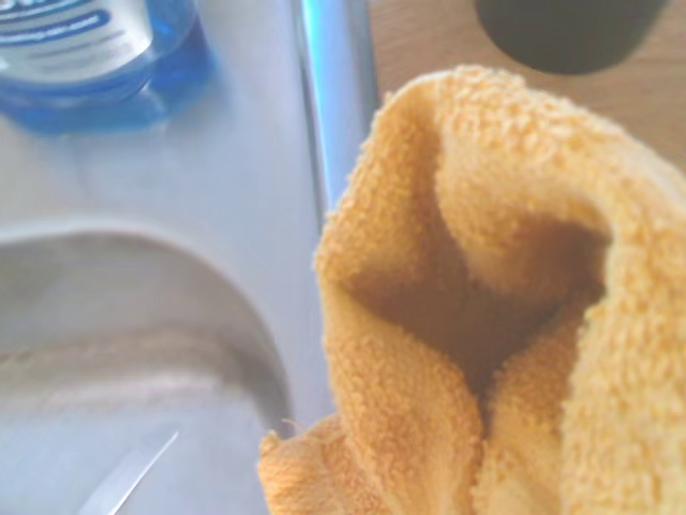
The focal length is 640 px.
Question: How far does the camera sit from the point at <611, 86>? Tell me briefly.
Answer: It's about 24 cm away.

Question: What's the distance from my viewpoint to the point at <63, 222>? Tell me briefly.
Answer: Roughly 25 cm.

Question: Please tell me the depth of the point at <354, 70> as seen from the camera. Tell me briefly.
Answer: I'd estimate 25 cm.

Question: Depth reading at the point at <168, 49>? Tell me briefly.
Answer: The depth is 23 cm.

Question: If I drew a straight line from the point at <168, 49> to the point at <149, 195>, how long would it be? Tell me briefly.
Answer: Roughly 6 cm.

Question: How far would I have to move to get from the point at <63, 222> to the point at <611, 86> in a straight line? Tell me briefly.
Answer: Roughly 22 cm.

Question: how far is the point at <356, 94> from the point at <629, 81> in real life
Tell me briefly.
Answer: 10 cm

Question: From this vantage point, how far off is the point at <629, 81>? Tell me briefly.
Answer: 24 cm, roughly.

